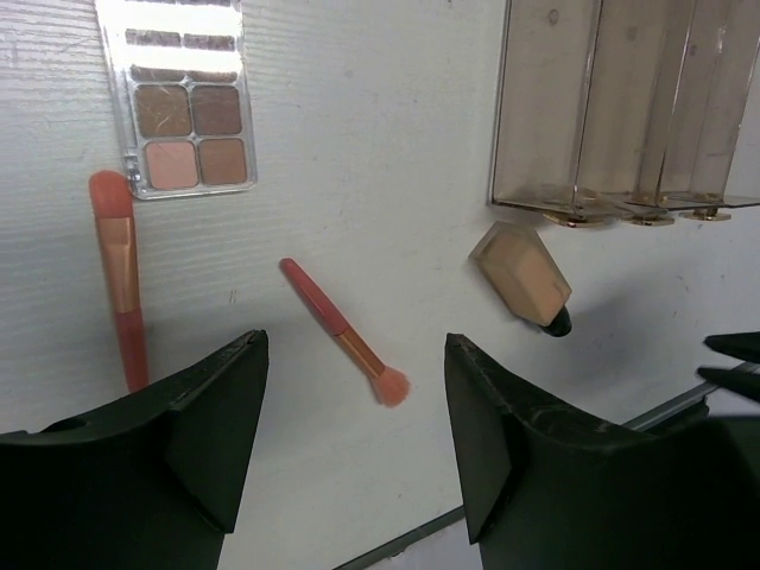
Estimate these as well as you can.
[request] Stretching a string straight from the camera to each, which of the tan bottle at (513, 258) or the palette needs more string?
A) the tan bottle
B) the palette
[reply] A
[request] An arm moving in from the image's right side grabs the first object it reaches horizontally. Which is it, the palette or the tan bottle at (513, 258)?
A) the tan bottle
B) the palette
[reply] A
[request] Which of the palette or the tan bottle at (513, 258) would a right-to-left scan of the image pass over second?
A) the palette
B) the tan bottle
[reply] A
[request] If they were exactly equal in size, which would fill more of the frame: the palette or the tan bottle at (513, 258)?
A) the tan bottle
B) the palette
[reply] B
